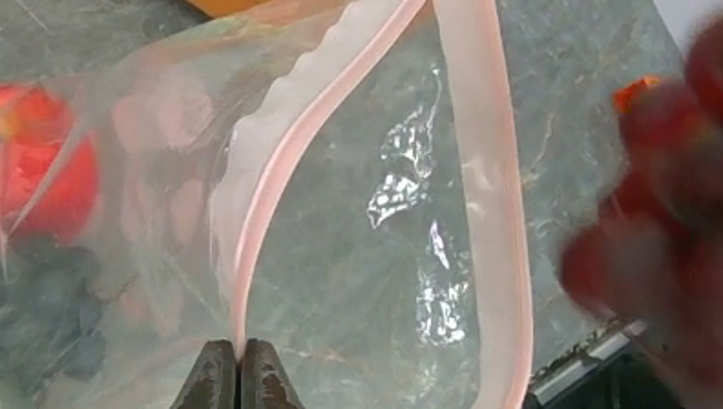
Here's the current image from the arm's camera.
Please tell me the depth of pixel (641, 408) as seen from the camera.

534 millimetres

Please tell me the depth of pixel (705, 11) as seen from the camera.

755 millimetres

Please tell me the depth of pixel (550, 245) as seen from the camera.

584 millimetres

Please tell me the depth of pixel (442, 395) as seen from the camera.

212 millimetres

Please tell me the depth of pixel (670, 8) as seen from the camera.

761 millimetres

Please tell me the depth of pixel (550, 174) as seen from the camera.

609 millimetres

